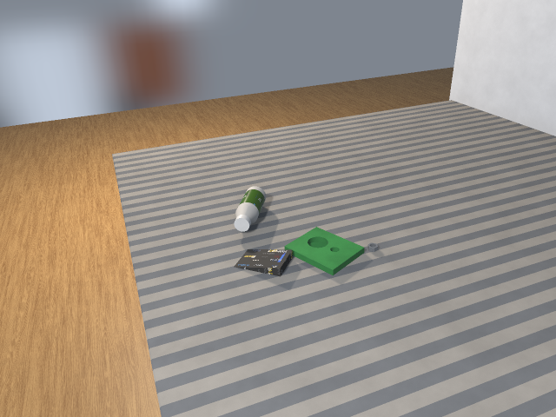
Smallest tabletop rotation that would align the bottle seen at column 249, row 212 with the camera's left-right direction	80 deg
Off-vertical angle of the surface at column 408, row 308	90 deg
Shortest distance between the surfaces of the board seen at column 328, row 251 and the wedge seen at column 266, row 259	0.006 meters
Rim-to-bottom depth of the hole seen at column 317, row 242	0.011 meters
